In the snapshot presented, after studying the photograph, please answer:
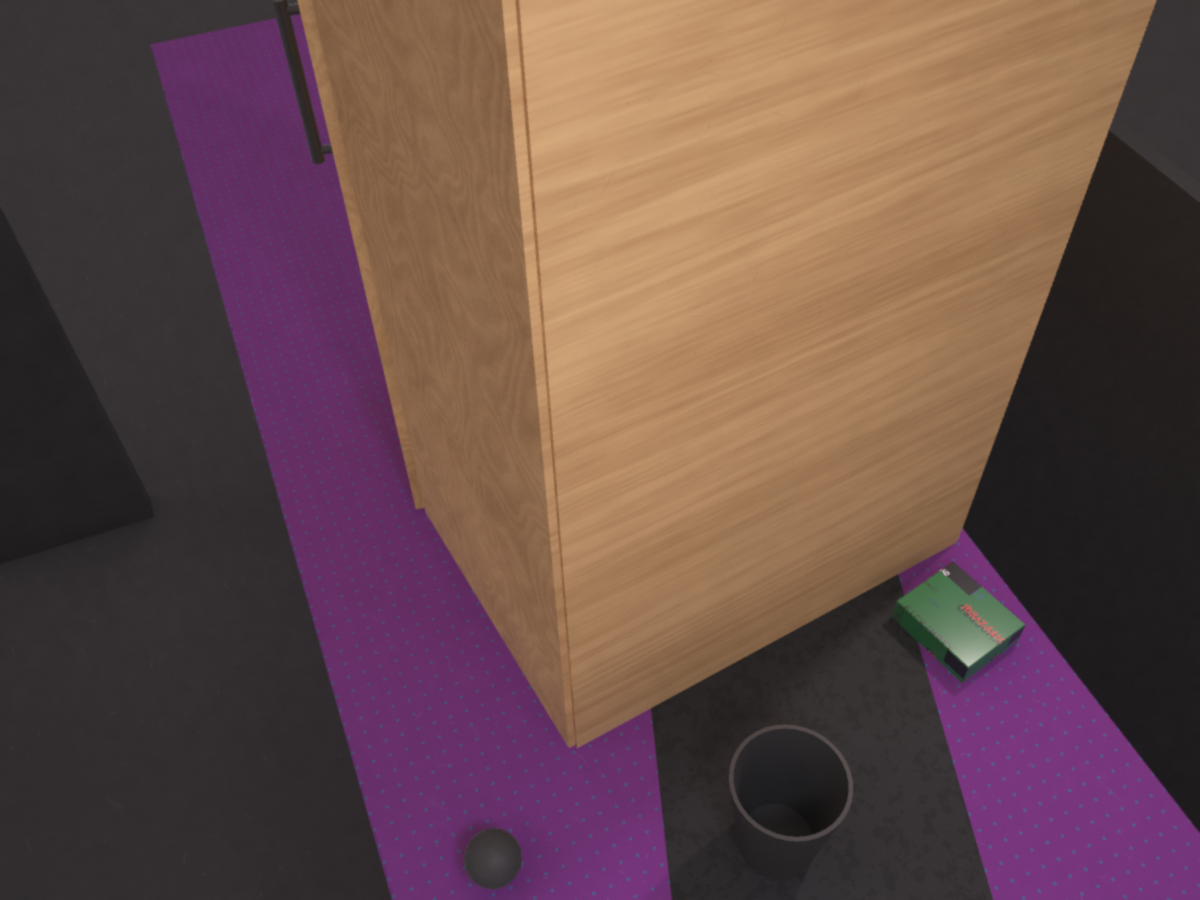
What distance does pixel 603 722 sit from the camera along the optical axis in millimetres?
910

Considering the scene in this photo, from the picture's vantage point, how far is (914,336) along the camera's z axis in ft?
2.488

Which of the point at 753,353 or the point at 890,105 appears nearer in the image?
the point at 890,105

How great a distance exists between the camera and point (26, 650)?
1845 millimetres

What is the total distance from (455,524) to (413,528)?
11.3 cm

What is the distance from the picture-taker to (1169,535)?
1.206 metres

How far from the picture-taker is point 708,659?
0.933 m

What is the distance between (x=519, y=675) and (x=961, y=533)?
428 mm

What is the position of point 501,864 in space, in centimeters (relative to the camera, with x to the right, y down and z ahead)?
(-7.1, 29.9, 81.7)

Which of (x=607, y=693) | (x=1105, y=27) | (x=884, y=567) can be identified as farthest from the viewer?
(x=884, y=567)

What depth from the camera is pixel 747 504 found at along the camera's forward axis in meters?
0.793

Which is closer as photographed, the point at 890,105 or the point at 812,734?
the point at 890,105

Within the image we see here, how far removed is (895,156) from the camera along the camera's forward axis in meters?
0.620

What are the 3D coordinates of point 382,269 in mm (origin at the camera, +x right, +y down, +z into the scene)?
(-157, -131, 819)

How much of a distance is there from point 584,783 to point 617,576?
0.727ft

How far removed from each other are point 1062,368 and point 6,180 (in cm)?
246.2

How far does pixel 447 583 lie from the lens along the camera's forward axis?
3.360ft

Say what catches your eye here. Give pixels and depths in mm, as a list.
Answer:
- cup (787,797): 869 mm
